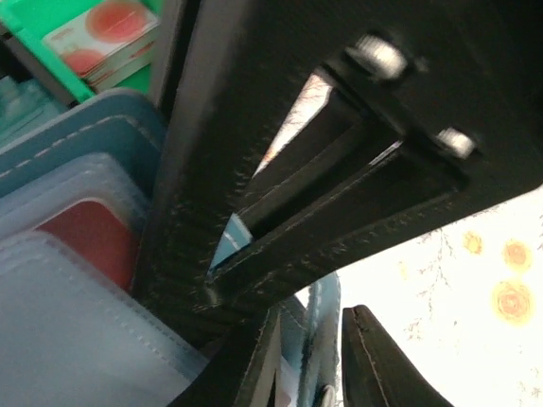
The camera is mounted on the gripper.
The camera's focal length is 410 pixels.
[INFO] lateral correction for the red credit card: Left.
